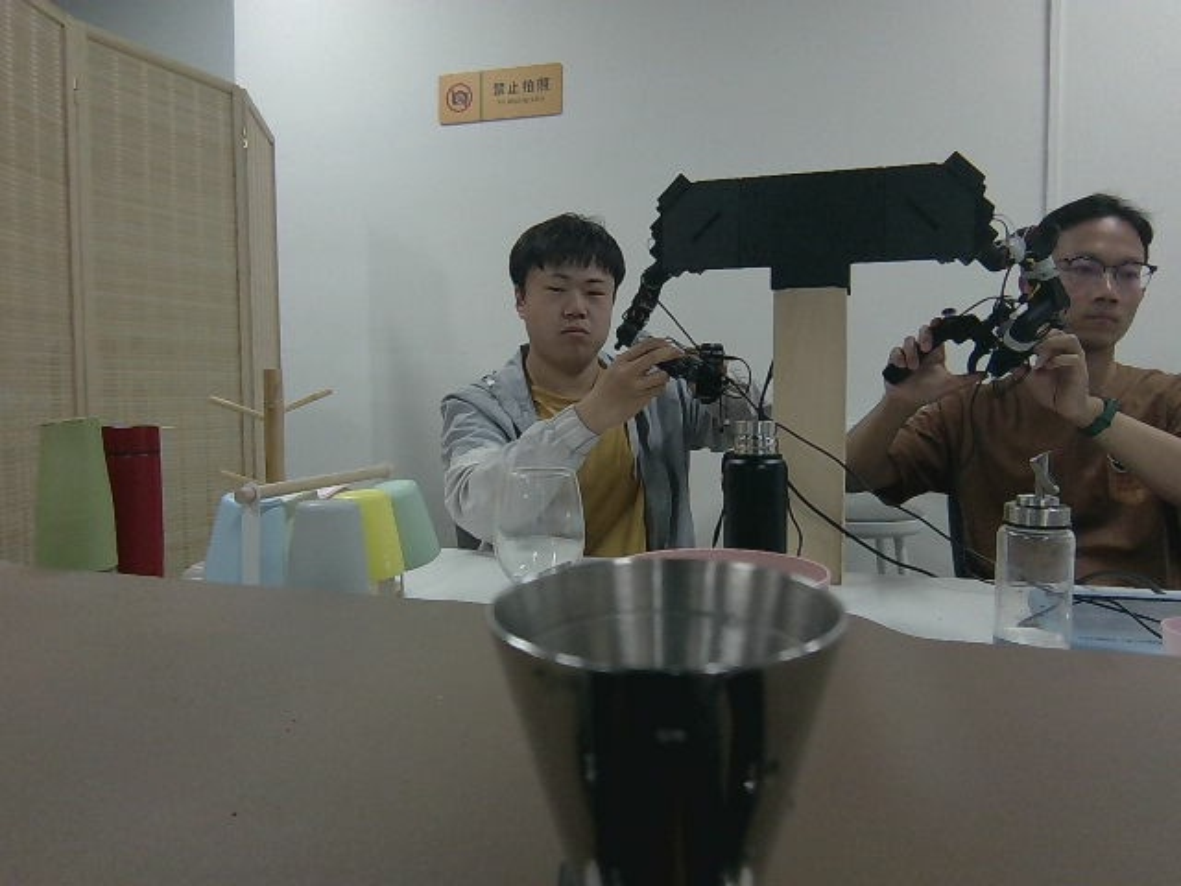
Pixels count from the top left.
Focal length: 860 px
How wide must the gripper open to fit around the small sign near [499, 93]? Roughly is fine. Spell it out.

fifteen centimetres

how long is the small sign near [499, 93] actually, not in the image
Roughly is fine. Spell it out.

forty centimetres

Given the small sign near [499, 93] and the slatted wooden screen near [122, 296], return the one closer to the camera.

the slatted wooden screen

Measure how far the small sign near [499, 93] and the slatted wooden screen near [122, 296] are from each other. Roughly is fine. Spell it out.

one hundred thirty-seven centimetres

